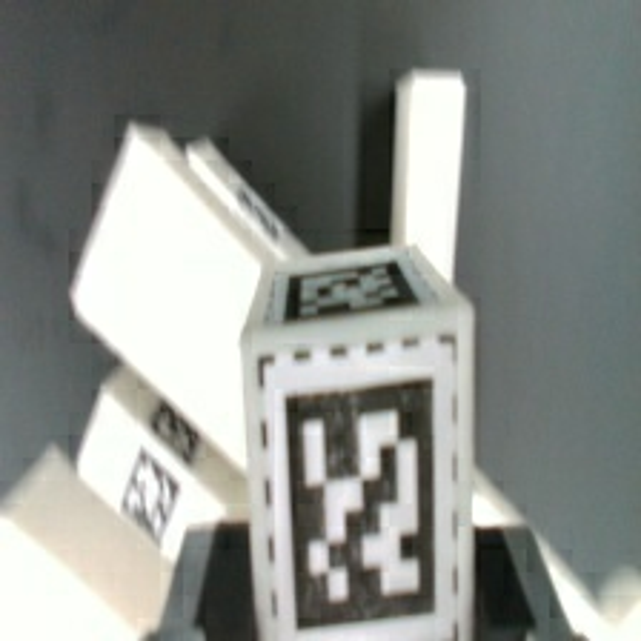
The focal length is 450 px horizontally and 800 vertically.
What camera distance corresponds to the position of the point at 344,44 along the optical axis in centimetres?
20.6

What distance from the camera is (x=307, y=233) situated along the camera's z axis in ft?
0.704

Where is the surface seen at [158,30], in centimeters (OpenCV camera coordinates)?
(-7.3, -7.1, 20.0)

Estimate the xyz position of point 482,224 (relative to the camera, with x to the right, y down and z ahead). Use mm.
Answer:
(76, -25, 220)

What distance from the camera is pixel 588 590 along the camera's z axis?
0.246 meters

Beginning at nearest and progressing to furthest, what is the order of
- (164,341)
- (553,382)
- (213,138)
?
(164,341), (213,138), (553,382)

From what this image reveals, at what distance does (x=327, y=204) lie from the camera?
0.701 ft

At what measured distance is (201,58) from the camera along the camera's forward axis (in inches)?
7.99

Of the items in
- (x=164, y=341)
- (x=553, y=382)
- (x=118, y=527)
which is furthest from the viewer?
(x=553, y=382)

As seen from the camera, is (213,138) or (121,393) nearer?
(121,393)

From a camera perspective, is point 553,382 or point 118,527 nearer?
point 118,527

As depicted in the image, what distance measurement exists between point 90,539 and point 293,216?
4.52 inches

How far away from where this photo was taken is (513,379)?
9.06 inches

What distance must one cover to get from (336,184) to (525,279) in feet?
0.321

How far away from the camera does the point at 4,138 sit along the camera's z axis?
0.658 ft

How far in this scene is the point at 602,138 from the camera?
0.721 feet

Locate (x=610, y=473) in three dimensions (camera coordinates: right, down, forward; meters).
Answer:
(0.151, 0.047, 0.240)

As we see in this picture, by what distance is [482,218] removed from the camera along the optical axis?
0.721 ft

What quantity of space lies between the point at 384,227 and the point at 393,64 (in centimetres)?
4.2

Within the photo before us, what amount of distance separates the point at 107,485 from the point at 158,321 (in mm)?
48

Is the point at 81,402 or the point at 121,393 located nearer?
the point at 121,393
